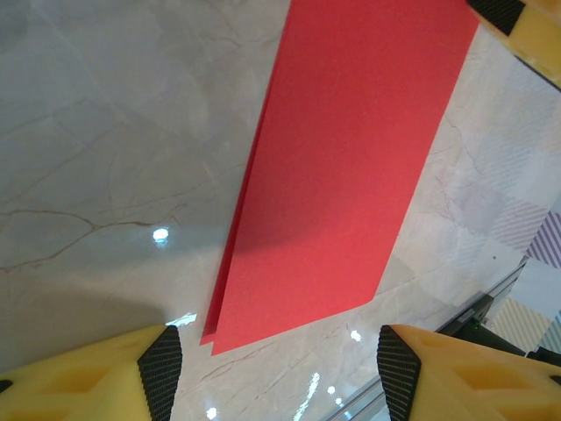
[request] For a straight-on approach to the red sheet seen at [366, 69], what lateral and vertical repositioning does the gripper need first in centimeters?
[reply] 2.6 centimeters to the right; 6.6 centimeters up.
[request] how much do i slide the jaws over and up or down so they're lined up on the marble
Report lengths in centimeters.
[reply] 2.7 centimeters to the left; 6.3 centimeters up.
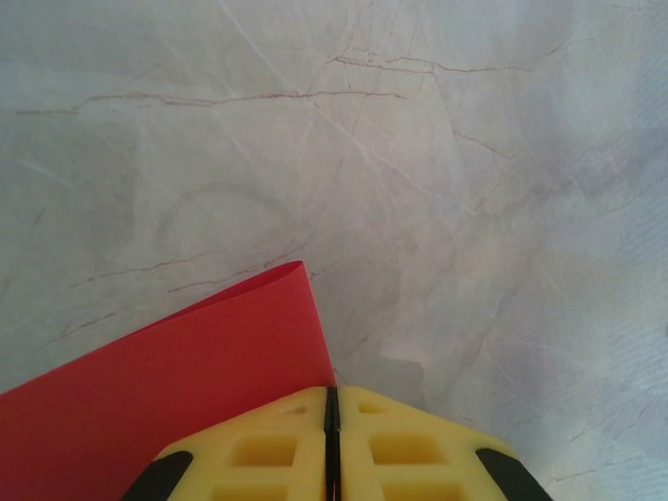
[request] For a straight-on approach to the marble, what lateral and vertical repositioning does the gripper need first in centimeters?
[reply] 3.3 centimeters to the right; 4.7 centimeters up.
